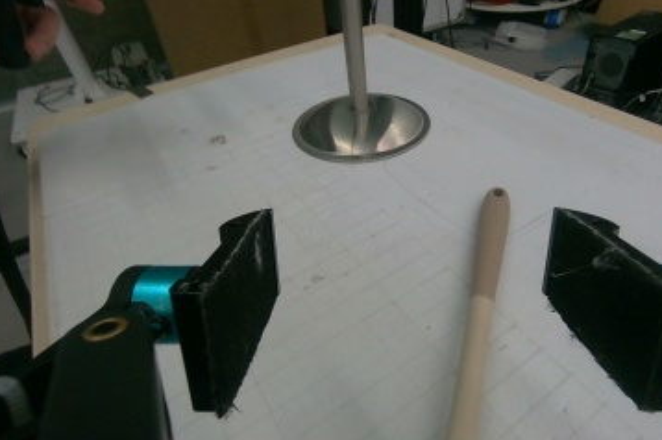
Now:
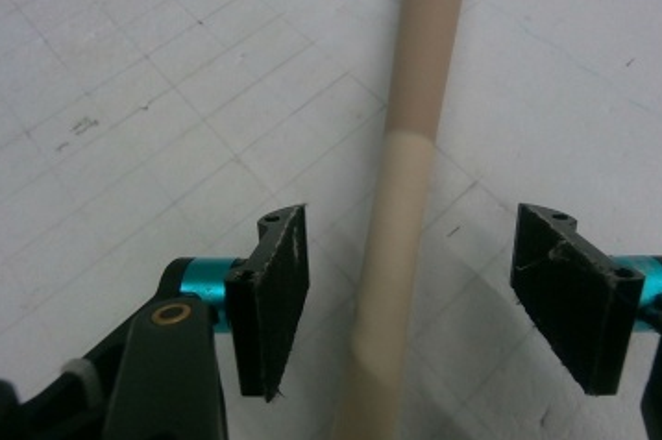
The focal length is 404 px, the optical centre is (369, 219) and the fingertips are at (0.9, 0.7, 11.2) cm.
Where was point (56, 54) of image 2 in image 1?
[301, 244]
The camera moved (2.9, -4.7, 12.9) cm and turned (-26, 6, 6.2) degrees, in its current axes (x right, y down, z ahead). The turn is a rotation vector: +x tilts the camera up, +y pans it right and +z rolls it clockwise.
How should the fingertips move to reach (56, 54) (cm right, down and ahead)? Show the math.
In image 1: (301, 244)
Lens distortion: small
With the camera's turn undone = (301, 244) rotated by (26, -6, -6.2) degrees = (242, 61)
Disparity in x = 242 − 56 = 186 px
Pixels from centre = 242 − 369 = -127 px
Depth = (focal length × move right − pixels from centre × move ahead) ÷ disparity = (404 × 2.9 − (-127) × 12.9) ÷ 186 = (1171.6 − (-1638.3)) ÷ 186 = 2809.9 ÷ 186 = 15.1 cm
Right of the camera ≈ -11.9 cm
Down from the camera ≈ -6.2 cm
Offset = (right, down, depth) − fingertips = (-11.9, -6.2, 15.1) − (0.9, 0.7, 11.2) = (-12.8, -6.9, 3.9) cm
Between the fingers? no
